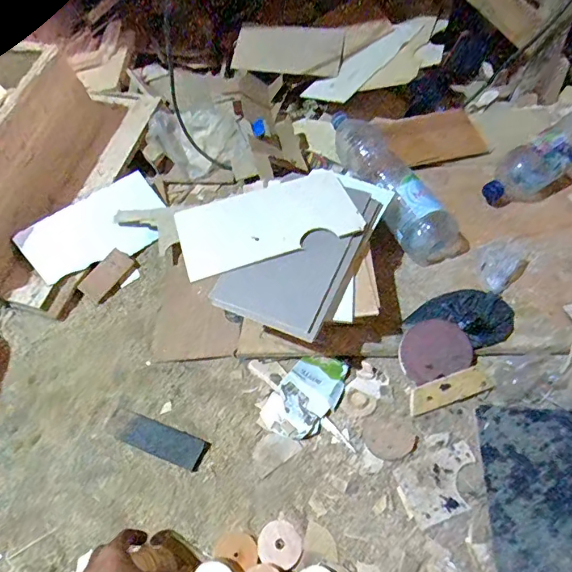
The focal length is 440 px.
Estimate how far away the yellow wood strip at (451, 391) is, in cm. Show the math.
Opposite edges: (409, 404), (489, 375)
Physical size: about 11.6 cm
Size in pixels = sqrt((489 - 409)^2 + (404 - 375)^2) = 85 px
Distance = focal length * physical size / size in pixels = 440 * 11.6 / 85 = 60.0 cm
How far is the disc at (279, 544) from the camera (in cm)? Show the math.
Opposite edges: (283, 518), (283, 569)
Physical size: about 6.0 cm
Size in pixels = 569 - 518 = 51 px
Distance = focal length * physical size / size in pixels = 440 * 6.0 / 51 = 51.8 cm
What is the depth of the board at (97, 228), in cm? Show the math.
Opposite edges: (31, 266), (160, 199)
Physical size: about 25.8 cm
Size in pixels = sqrt((160 - 31)^2 + (266 - 199)^2) = 145 px
Distance = focal length * physical size / size in pixels = 440 * 25.8 / 145 = 78.3 cm
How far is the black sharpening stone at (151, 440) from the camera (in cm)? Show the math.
Opposite edges: (109, 419), (203, 458)
Physical size: about 13.9 cm
Size in pixels = sqrt((203 - 109)^2 + (458 - 419)^2) = 102 px
Distance = focal length * physical size / size in pixels = 440 * 13.9 / 102 = 60.0 cm
